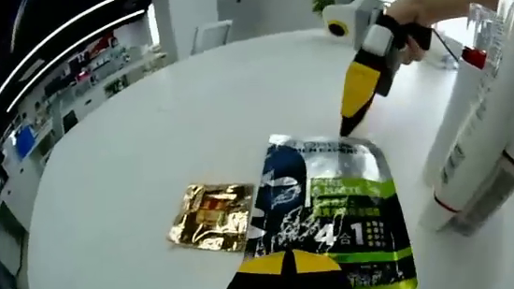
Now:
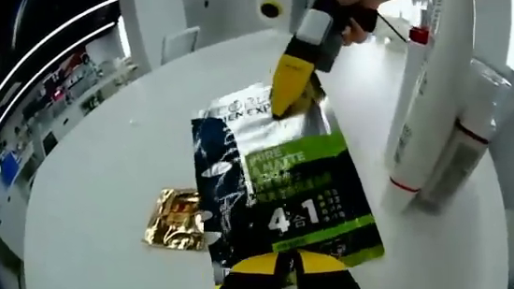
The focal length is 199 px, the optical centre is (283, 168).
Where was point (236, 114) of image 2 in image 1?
moved
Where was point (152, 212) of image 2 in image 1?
[180, 209]
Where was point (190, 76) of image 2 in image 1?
[223, 68]
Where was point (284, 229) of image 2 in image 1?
[329, 243]
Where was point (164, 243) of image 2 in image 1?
[193, 243]
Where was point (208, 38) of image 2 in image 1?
[241, 32]
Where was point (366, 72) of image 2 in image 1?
[403, 82]
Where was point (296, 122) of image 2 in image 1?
moved
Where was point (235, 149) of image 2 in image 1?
moved
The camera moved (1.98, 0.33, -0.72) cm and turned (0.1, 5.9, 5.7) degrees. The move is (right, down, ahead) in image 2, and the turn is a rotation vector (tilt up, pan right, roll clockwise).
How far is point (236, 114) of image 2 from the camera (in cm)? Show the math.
Same point in image 1: it moved, so can't triangulate
Depth by eye ~ 16.8 cm
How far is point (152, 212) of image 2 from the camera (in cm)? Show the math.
Same point in image 1: (180, 209)
Lens distortion: too large to triangulate
Depth by eye ~ 15.7 cm
